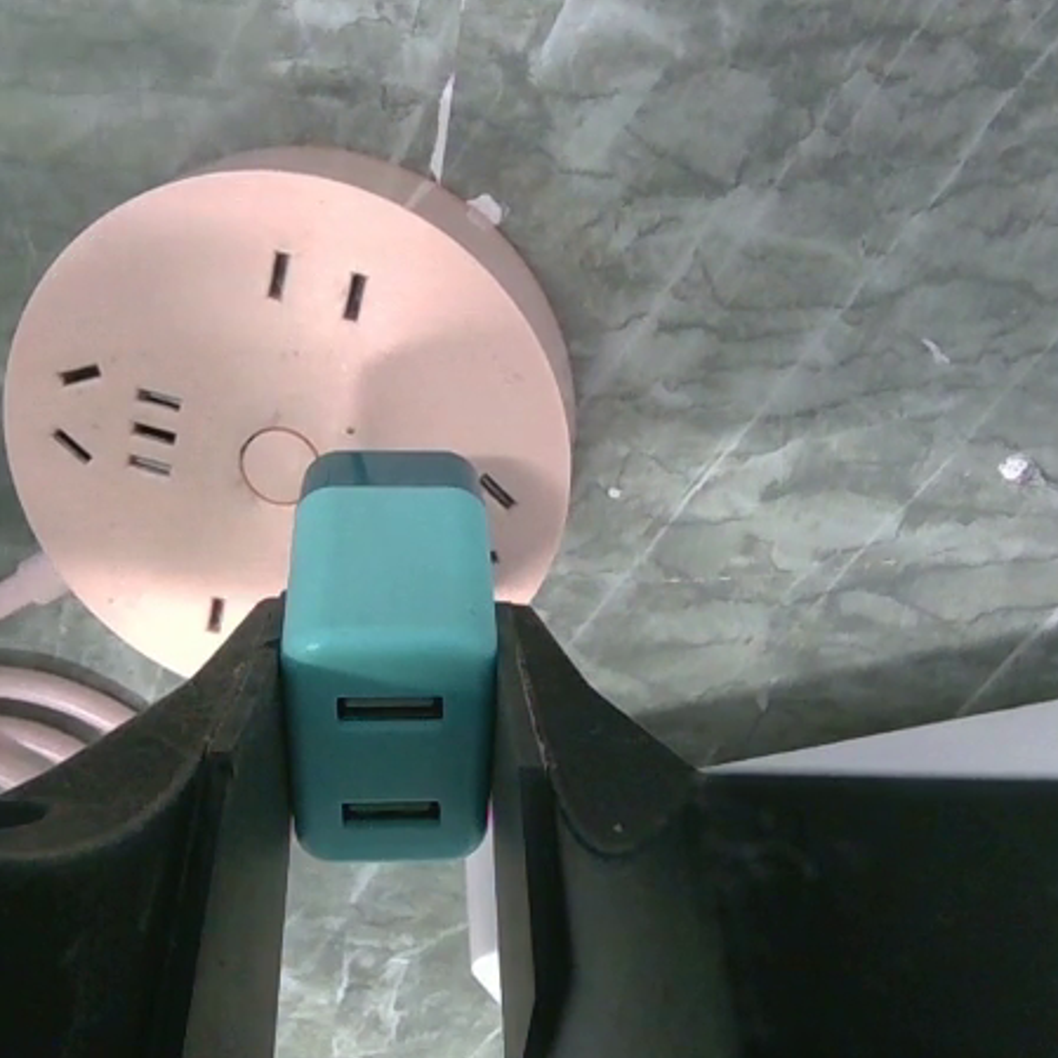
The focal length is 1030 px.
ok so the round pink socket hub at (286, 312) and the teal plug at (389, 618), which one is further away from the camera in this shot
round pink socket hub
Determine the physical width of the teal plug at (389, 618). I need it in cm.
2.4
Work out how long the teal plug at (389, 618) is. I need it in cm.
5.4
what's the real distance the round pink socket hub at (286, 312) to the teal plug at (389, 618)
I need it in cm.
6.6
